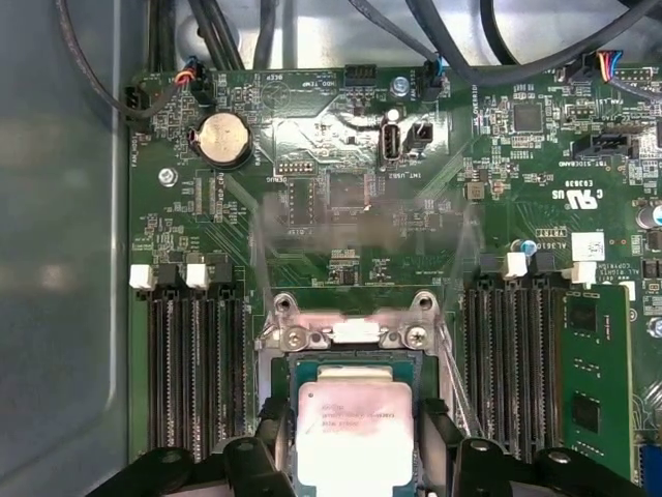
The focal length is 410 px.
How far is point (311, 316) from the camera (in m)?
0.161
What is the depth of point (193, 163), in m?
0.166
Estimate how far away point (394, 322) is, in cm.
15.9
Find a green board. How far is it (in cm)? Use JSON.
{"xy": [364, 232], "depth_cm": 16.4}
